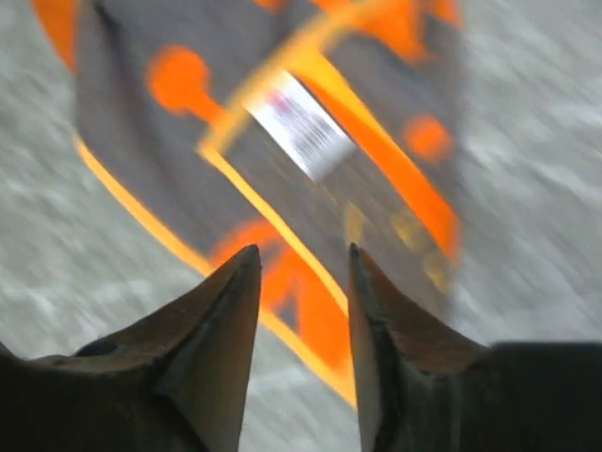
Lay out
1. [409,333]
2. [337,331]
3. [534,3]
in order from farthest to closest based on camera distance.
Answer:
[337,331] > [534,3] > [409,333]

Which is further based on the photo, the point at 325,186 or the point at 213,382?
the point at 325,186

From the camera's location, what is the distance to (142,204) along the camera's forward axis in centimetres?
29.6

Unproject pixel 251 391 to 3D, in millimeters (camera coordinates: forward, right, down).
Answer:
(327, -32, 106)

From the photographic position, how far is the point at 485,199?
26.7cm

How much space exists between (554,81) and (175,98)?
199 mm

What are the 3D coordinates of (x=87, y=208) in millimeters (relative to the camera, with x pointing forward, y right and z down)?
(311, -132, -11)

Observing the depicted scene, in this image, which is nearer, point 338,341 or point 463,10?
point 463,10

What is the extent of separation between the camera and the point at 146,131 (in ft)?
0.933

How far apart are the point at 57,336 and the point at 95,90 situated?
0.574ft

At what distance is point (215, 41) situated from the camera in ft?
0.827

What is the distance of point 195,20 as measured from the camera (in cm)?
24.4

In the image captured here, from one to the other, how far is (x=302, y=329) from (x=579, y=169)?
180 millimetres

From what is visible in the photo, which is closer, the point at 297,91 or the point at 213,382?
the point at 213,382

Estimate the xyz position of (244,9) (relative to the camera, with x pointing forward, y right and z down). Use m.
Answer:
(0.242, -0.028, -0.107)

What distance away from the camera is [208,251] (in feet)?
0.997

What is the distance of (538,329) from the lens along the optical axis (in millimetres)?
282

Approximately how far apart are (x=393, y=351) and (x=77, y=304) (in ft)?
0.994

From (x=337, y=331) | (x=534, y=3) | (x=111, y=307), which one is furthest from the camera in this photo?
(x=111, y=307)

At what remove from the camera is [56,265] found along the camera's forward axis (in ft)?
1.071

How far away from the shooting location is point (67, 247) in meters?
0.321

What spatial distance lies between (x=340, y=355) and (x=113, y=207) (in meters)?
0.165
